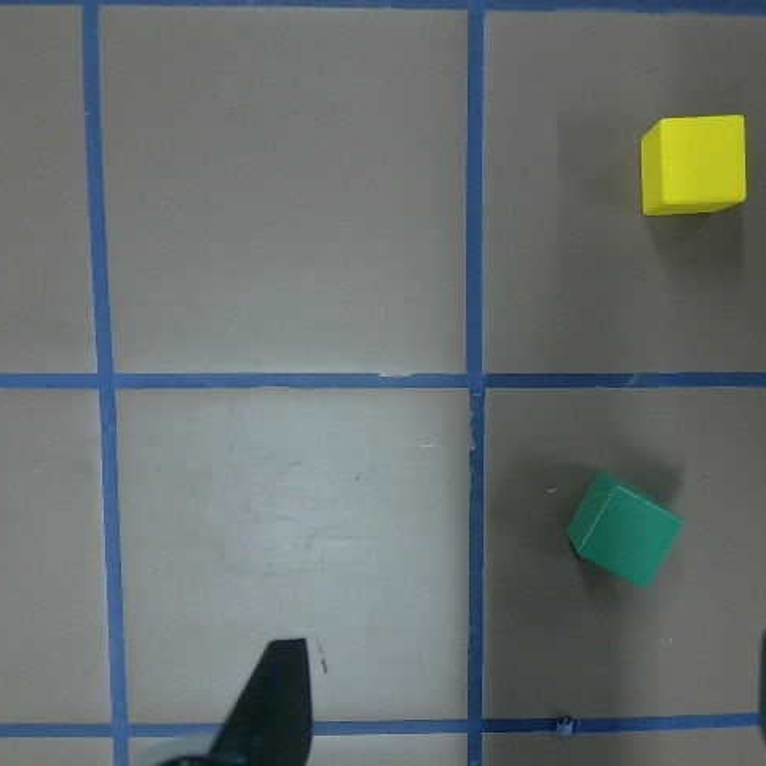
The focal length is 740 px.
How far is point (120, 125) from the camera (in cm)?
46.4
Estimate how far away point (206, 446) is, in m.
0.49
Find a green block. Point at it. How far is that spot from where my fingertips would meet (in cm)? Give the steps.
Where the fingertips would meet: pixel (529, 651), depth ≈ 16.0 cm
Green block: pixel (621, 530), depth ≈ 44.8 cm
Ahead = object depth - fingertip depth = 44.8 - 16.0 = 28.8 cm
Right of the fingertips ≈ 7.8 cm
Down from the fingertips ≈ 3.0 cm
Straight-line distance = √(ahead² + right² + down²) = √(28.8² + 7.8² + 3.0²) = 30.0 cm
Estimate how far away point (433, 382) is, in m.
0.49
